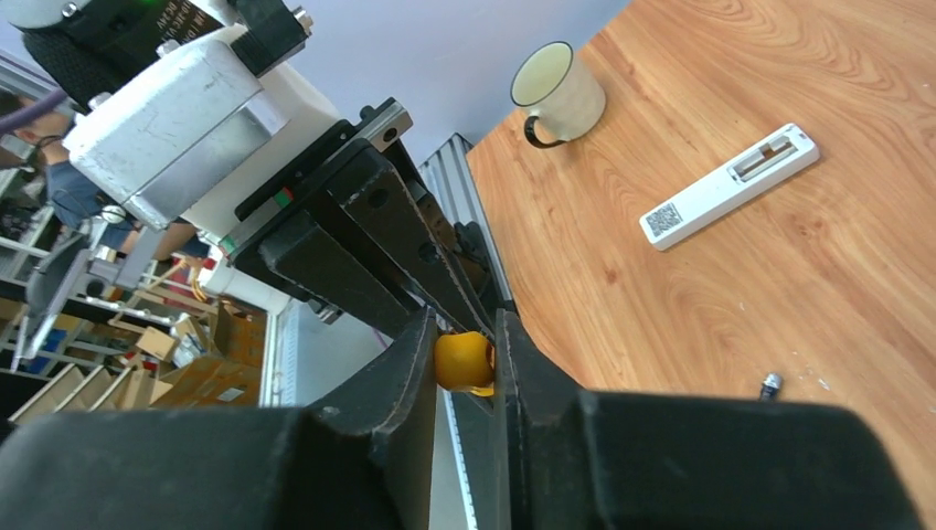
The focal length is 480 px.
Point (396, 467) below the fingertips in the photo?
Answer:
Yes.
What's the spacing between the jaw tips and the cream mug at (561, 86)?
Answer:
Estimated at 0.449 m.
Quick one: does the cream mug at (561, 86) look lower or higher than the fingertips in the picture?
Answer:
In the picture, the cream mug at (561, 86) appears higher than the fingertips.
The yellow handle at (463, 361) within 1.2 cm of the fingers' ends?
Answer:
No.
